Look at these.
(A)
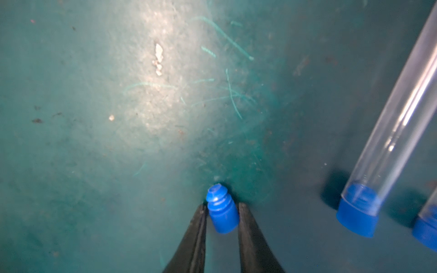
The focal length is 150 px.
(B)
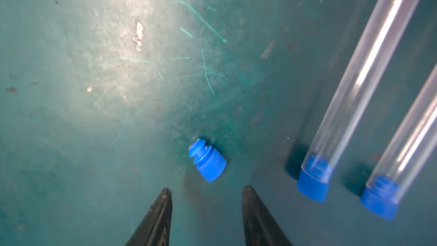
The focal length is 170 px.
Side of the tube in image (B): right.
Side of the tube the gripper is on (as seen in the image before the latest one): left
